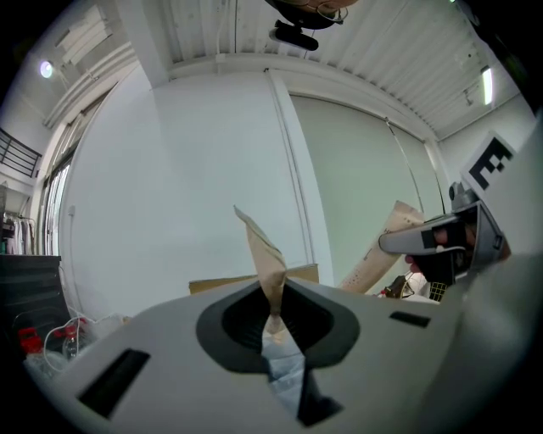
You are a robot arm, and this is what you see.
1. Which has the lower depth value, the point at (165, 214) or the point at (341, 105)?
the point at (165, 214)
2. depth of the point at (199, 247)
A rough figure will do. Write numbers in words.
five hundred thirty-eight millimetres
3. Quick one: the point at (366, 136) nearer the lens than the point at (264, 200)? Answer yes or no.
no
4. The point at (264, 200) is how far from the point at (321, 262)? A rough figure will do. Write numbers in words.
four hundred thirty-five millimetres
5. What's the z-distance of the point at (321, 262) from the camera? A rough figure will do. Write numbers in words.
six hundred seventeen millimetres
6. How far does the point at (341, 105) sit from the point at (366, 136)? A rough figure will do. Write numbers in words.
four hundred eighty millimetres
